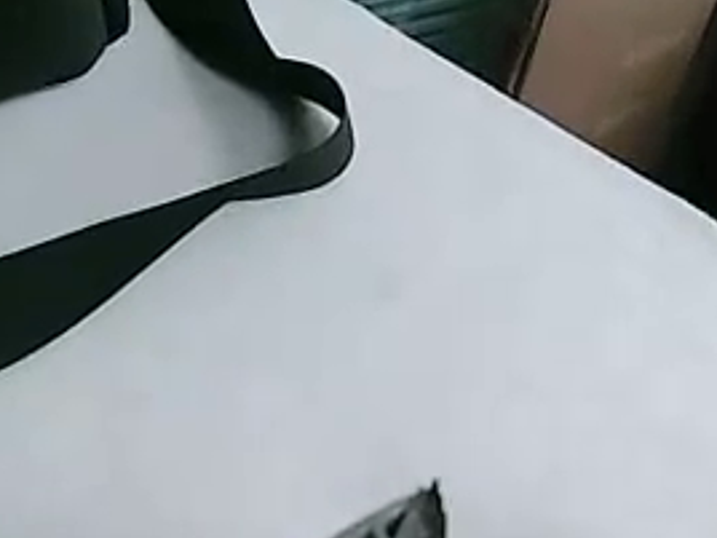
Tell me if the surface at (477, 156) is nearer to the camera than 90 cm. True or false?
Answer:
true
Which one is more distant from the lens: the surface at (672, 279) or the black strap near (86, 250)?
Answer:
the surface at (672, 279)
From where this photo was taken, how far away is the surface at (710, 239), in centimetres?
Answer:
roughly 47.6 cm
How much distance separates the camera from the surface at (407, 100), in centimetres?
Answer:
roughly 49.9 cm
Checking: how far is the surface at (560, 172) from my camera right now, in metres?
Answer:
roughly 0.486 m
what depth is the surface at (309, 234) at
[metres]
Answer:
roughly 0.400 m
